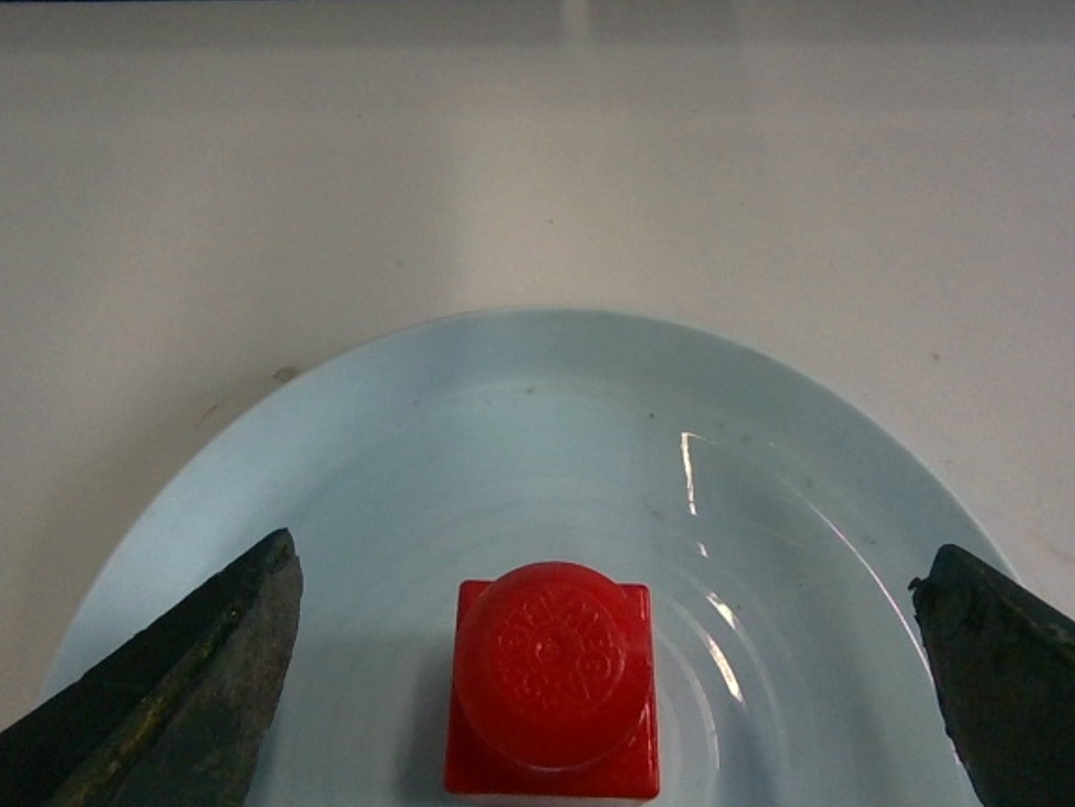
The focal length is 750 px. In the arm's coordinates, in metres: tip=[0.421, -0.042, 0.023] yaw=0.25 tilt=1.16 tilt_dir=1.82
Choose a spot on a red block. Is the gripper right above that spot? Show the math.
Red block: at (552, 686)
Going straight down, the gripper lands at: (611, 565)
Error right in the picture ≈ -0.008 m
Error up in the picture ≈ -0.016 m
Picture right, in the arm's axes = (cos(yaw), sin(yaw)) = (cos(0.25), sin(0.25)) = (0.969, 0.247)
Picture up, in the arm's axes = (-sin(yaw), cos(yaw)) = (-0.247, 0.969)
Move = error right · picture right + error up · picture up = -0.008 · (0.969, 0.247) + (-0.016) · (-0.247, 0.969) = (-0.004, -0.017) m
Target = tip + move = (0.421, -0.042) + (-0.004, -0.017) = (0.417, -0.059) m
Distance to move = √((-0.004)² + (-0.017)²) = 0.017 m
Lined up (within 0.02 m)? 0.017 < 0.02, so yes
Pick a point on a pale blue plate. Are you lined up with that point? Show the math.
Pale blue plate: at (492, 435)
Going straight down, the gripper lands at: (611, 565)
Error right in the picture ≈ -0.023 m
Error up in the picture ≈ 0.053 m
Picture right, in the arm's axes = (cos(yaw), sin(yaw)) = (cos(0.25), sin(0.25)) = (0.969, 0.247)
Picture up, in the arm's axes = (-sin(yaw), cos(yaw)) = (-0.247, 0.969)
Move = error right · picture right + error up · picture up = -0.023 · (0.969, 0.247) + 0.053 · (-0.247, 0.969) = (-0.035, 0.046) m
Target = tip + move = (0.421, -0.042) + (-0.035, 0.046) = (0.386, 0.004) m
Distance to move = √((-0.035)² + 0.046²) = 0.058 m
Lined up (within 0.02 m)? 0.058 ≥ 0.02, so no
